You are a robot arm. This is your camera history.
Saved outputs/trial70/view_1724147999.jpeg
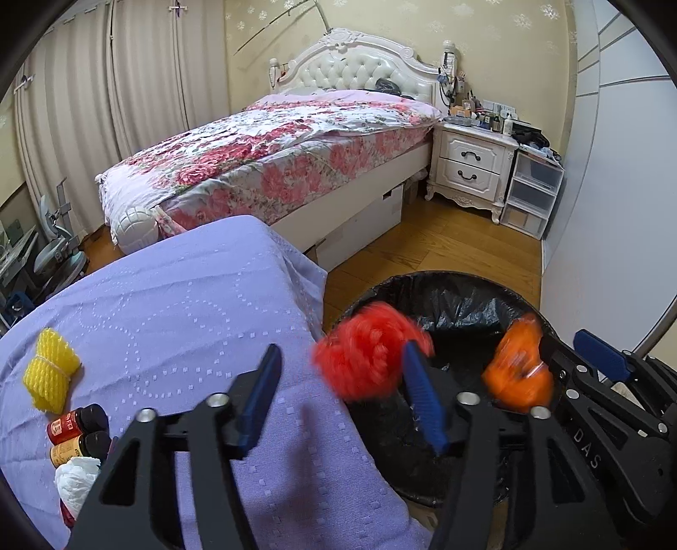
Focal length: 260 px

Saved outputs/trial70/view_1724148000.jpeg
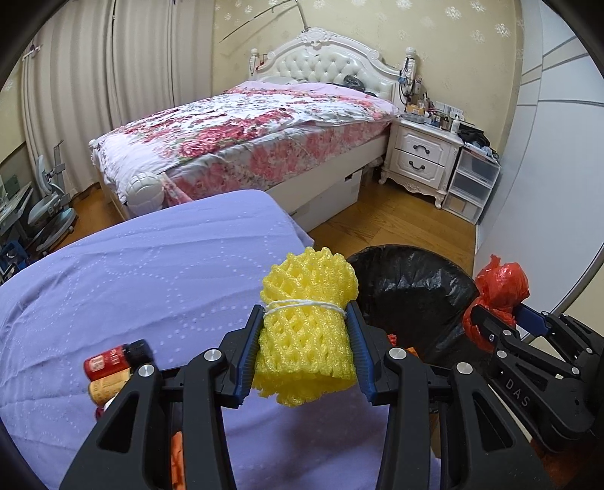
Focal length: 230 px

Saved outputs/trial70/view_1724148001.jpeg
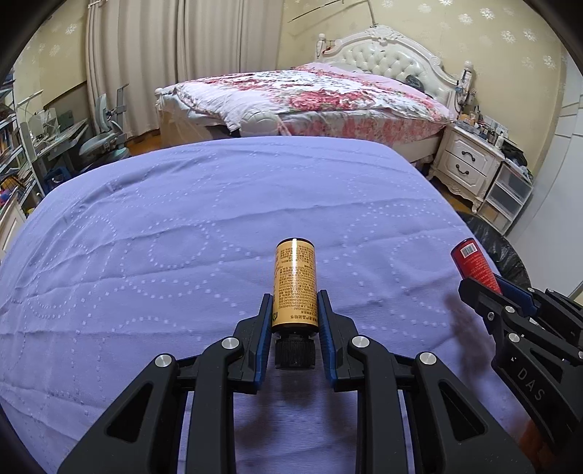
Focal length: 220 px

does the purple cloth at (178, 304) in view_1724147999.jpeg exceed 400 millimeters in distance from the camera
nope
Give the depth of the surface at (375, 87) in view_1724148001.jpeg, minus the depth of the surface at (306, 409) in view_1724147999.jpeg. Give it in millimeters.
1182
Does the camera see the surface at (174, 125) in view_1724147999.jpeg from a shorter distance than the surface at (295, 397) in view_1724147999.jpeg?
nope
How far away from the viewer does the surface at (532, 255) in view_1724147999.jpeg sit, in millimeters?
1212
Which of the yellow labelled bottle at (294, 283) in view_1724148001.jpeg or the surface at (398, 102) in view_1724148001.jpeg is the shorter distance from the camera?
yellow labelled bottle at (294, 283) in view_1724148001.jpeg
